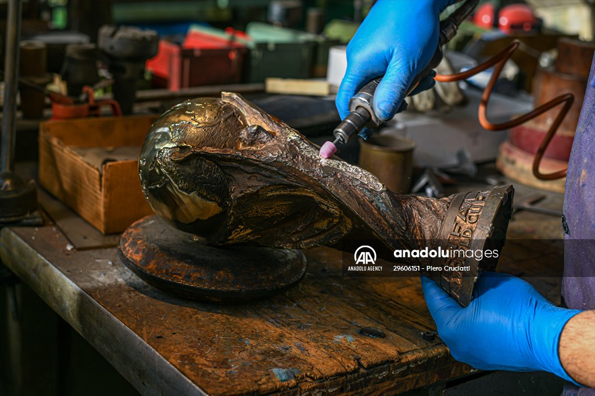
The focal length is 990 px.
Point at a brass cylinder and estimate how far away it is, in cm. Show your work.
Location: (389, 160)
Edge pixels: (369, 138), (411, 189)
Size in pixels = sqrt((411 - 369)**2 + (189 - 138)**2) = 66 px
Physical size ~ 8.5 cm
Depth = focal length * physical size / size in pixels = 990 * 8.5 / 66 = 127.5 cm
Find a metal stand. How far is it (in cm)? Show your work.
Location: (207, 265)
Edge pixels: (118, 249), (300, 279)
Size in pixels = sqrt((300 - 118)**2 + (279 - 249)**2) = 184 px
Physical size ~ 18.5 cm
Depth = focal length * physical size / size in pixels = 990 * 18.5 / 184 = 99.5 cm
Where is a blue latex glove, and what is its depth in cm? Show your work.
Location: (501, 324)
Edge pixels: (426, 302), (558, 342)
Size in pixels = sqrt((558 - 426)**2 + (342 - 302)**2) = 138 px
Physical size ~ 12.7 cm
Depth = focal length * physical size / size in pixels = 990 * 12.7 / 138 = 91.1 cm
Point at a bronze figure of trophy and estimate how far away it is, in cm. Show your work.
Location: (282, 208)
Edge pixels: (143, 188), (502, 236)
Size in pixels = sqrt((502 - 143)**2 + (236 - 188)**2) = 362 px
Physical size ~ 35.1 cm
Depth = focal length * physical size / size in pixels = 990 * 35.1 / 362 = 96.0 cm
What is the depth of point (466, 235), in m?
0.93
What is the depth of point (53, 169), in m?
1.25
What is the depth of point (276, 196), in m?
0.96
